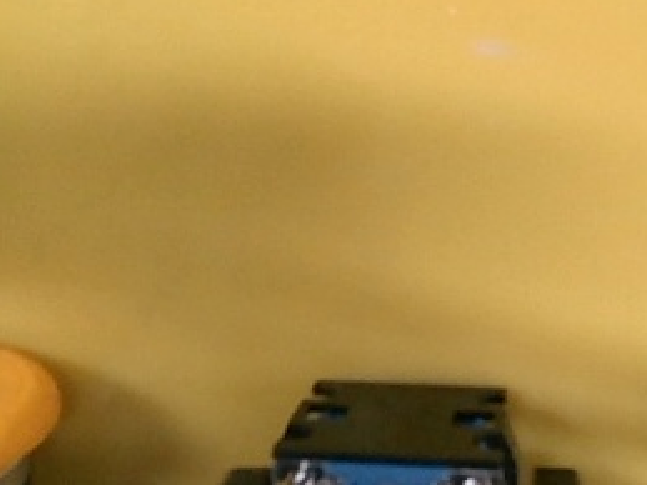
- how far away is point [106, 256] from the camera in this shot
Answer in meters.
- 0.168 m
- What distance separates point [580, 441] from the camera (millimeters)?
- 160 mm
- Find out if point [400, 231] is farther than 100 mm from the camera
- Yes
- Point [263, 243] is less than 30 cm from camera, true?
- Yes
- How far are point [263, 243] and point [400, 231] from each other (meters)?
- 0.023 m
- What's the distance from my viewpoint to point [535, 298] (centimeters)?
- 15.6 cm
